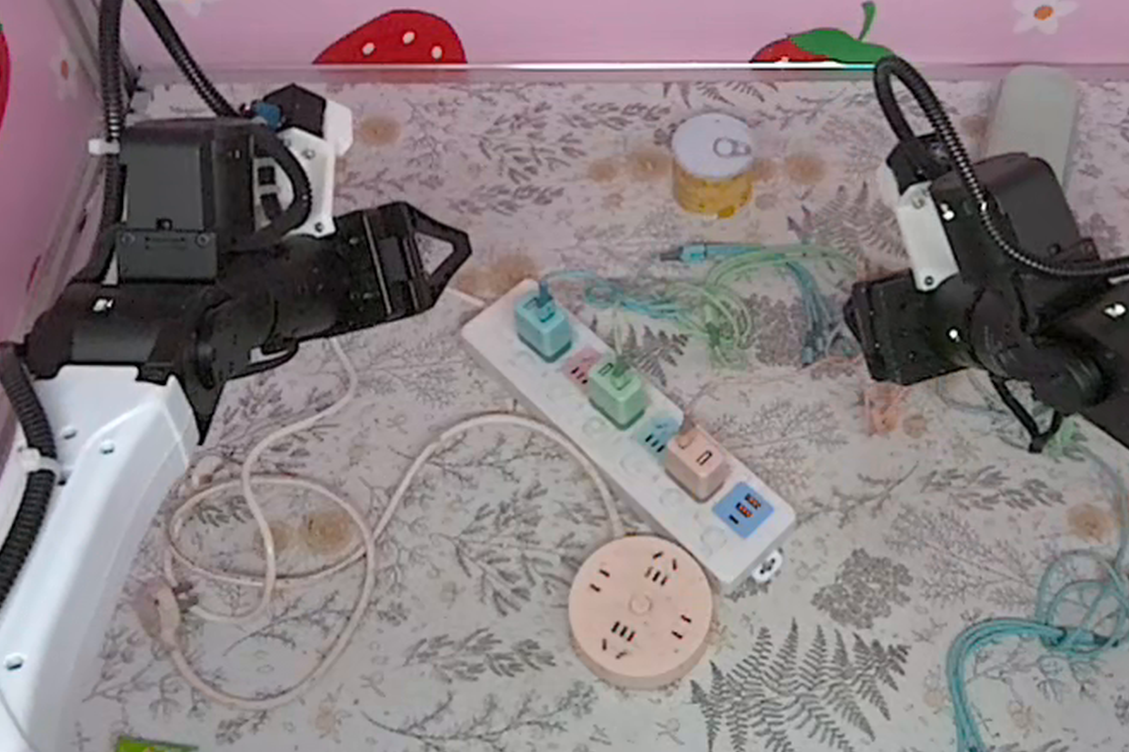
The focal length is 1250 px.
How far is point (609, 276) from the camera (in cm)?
108.7
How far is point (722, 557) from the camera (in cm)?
90.1
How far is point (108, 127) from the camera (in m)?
0.611
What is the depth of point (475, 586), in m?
0.914
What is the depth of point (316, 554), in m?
0.931
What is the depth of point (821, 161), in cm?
117.5
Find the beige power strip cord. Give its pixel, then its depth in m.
(355, 638), 0.889 m
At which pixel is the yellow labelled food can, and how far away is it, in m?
(711, 155), 1.105 m
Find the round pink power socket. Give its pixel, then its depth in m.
(641, 608), 0.873 m
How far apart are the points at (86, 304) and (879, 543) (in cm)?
60.1
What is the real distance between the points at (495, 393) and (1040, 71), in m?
0.603
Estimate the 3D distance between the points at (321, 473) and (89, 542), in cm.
49.6
